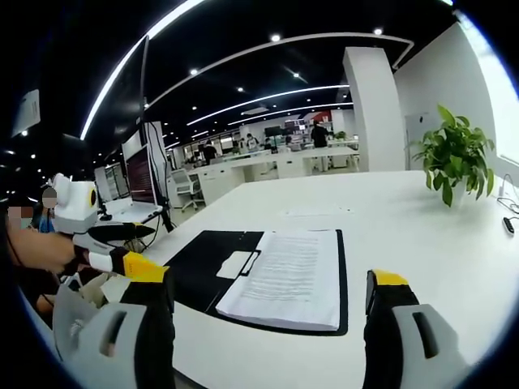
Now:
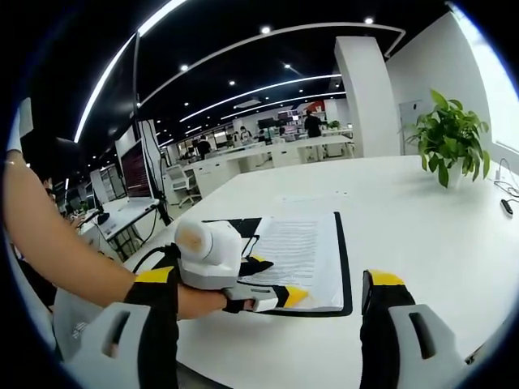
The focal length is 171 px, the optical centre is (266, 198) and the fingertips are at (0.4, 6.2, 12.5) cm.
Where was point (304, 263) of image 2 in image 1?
[304, 281]
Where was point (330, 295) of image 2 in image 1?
[328, 314]
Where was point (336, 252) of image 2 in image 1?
[335, 271]
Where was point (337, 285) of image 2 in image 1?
[335, 304]
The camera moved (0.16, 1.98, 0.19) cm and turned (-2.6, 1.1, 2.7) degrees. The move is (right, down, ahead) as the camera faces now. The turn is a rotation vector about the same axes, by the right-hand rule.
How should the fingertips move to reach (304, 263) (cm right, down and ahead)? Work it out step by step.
Match in image 1: (304, 281)
Lens distortion: small
With the camera's turn undone = (304, 281) rotated by (2.6, -1.1, -2.7) degrees = (303, 270)
Parallax in y = 270 - 263 = 7 px, too small to triangulate
Depth by eye ~ 30.0 cm
Right of the camera ~ 7.1 cm
Down from the camera ~ 12.2 cm
From the fingertips = (right, down, depth) - fingertips = (7.1, 12.2, 30.0) - (0.4, 6.2, 12.5) = (6.7, 6.0, 17.5) cm
Would closing now pinch that exact spot? no
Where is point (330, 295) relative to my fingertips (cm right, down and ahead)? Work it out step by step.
Match in image 1: (328, 314)
Lens distortion: too large to triangulate
Depth by eye ~ 21.5 cm
Right of the camera ~ 9.7 cm
Down from the camera ~ 14.6 cm
From the fingertips = (right, down, depth) - fingertips = (9.7, 14.6, 21.5) - (0.4, 6.2, 12.5) = (9.3, 8.4, 9.0) cm
Would closing now pinch that exact spot? no
